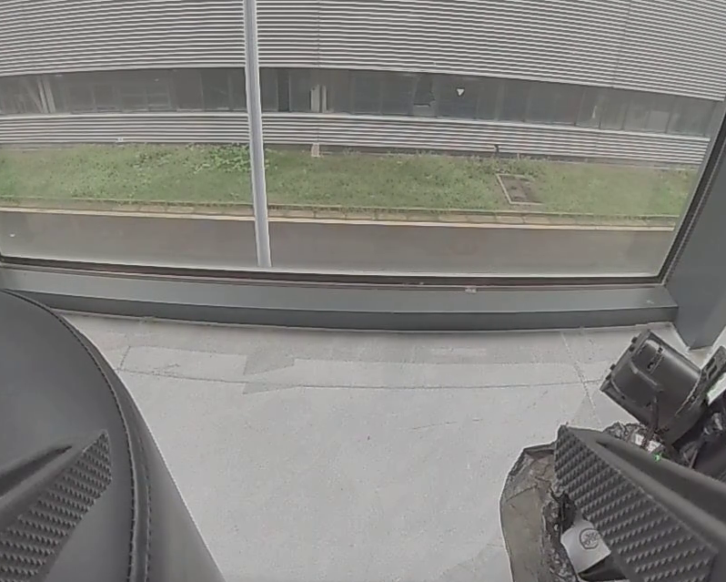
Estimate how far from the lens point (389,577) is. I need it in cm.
55 cm.
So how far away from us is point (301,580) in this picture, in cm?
54 cm.
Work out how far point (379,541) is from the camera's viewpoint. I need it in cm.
58 cm.
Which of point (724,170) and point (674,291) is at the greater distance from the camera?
Point (674,291).
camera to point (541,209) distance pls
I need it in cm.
81 cm.
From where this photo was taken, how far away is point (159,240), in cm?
82 cm.
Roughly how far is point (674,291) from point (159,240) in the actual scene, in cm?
101 cm.
